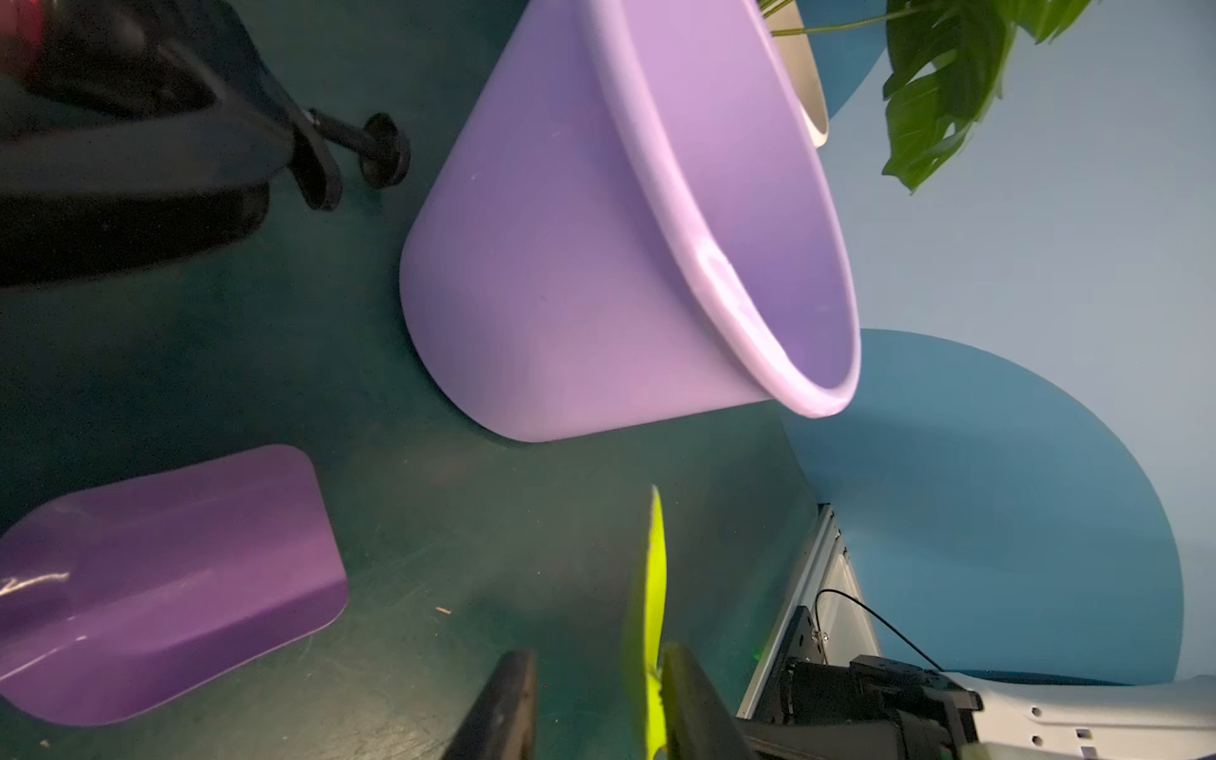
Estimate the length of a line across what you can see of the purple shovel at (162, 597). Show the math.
Real size: about 7.0 cm
Edges: (133, 478), (186, 690)
Size in pixels = sqrt((186 - 133)^2 + (690 - 478)^2) = 219 px
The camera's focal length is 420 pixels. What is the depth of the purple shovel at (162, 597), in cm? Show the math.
Depth = focal length * real size / size in pixels = 420 * 7.0 / 219 = 13.4 cm
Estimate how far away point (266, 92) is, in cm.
16.0
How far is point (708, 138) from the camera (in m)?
0.253
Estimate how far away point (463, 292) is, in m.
0.180
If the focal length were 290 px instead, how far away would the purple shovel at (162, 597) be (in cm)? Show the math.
Depth = focal length * real size / size in pixels = 290 * 7.0 / 219 = 9.3 cm
